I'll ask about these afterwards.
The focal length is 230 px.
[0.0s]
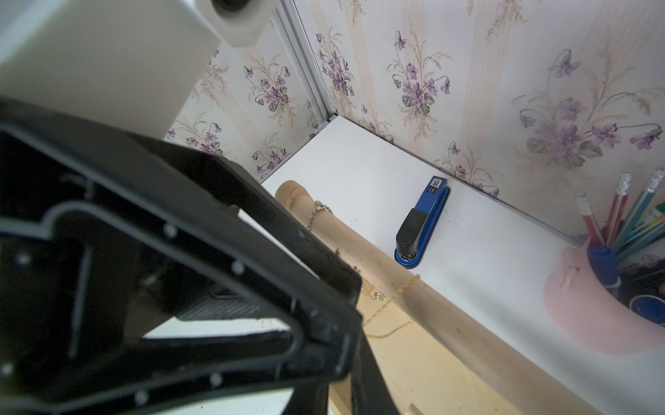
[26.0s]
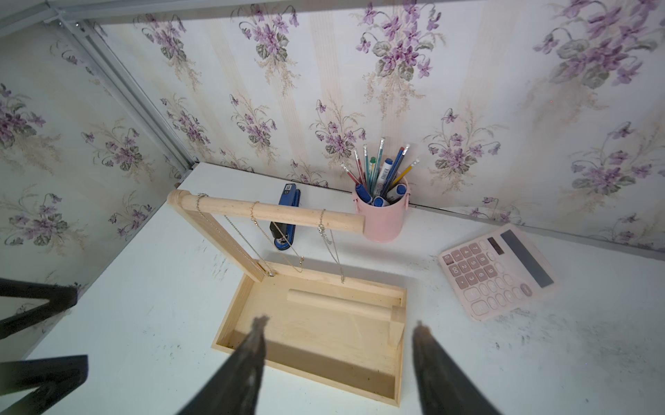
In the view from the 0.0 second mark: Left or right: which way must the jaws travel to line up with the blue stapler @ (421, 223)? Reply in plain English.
right
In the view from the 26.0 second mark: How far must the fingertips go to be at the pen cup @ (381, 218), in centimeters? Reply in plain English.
The fingertips are 33.7 centimeters from the pen cup @ (381, 218).
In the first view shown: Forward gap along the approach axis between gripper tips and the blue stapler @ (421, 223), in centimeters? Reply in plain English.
The blue stapler @ (421, 223) is 23.5 centimeters ahead.
